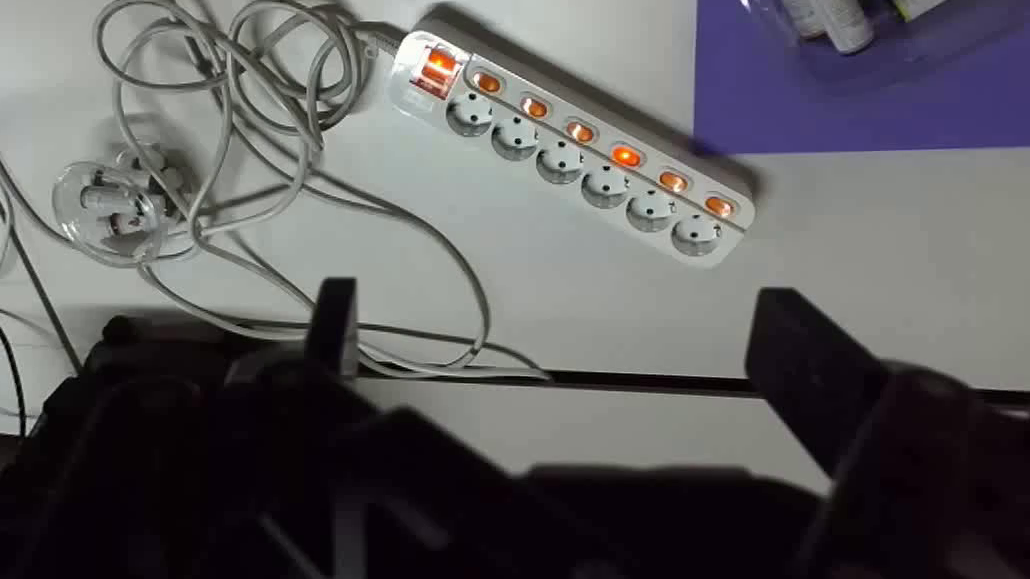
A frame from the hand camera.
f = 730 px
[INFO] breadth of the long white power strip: 87 mm
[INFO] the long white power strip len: 315 mm
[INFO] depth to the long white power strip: 594 mm
